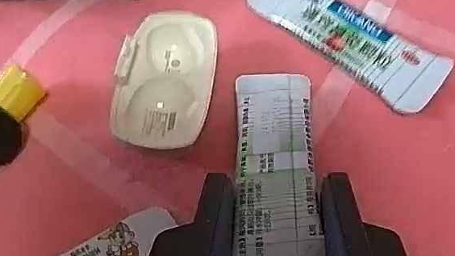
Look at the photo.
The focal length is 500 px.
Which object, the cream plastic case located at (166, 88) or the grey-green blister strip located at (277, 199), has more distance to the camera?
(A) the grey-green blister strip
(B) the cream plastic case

B

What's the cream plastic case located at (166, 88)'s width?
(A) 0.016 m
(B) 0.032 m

B

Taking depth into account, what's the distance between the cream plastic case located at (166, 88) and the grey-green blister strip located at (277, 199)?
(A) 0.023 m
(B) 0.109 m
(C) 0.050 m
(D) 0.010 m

C

